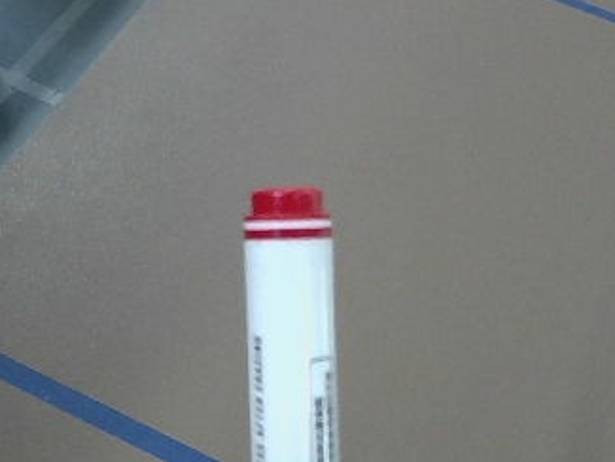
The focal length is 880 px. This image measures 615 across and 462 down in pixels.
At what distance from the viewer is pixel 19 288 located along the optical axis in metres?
0.411

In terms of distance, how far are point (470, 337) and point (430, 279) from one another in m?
0.036

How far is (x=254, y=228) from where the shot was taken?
14.8 cm

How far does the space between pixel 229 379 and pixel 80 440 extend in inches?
2.83

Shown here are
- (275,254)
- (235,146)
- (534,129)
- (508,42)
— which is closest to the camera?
(275,254)

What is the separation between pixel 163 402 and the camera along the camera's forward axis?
15.45 inches

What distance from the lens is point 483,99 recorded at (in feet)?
1.775

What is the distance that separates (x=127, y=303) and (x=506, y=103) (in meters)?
0.266

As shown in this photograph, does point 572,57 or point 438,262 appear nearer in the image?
point 438,262

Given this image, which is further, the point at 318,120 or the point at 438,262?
the point at 318,120

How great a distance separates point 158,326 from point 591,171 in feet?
0.883

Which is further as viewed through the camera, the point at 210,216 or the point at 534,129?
the point at 534,129

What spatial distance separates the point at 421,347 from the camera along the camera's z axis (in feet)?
1.419

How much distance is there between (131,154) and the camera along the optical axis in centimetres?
46.9

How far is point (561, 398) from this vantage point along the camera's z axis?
0.431 metres

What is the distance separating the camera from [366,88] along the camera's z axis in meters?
0.529

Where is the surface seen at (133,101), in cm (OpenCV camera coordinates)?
(-9.9, -7.4, 49.1)

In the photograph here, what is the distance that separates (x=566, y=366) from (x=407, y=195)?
11.9 cm

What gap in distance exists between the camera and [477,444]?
1.342 feet

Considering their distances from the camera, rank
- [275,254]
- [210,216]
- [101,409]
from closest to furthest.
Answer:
[275,254] < [101,409] < [210,216]

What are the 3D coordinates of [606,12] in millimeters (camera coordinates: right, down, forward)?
(203, -150, 612)

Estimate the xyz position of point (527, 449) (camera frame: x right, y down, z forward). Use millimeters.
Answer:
(99, 99, 412)

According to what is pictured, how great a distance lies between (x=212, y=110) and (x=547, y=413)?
23.7cm
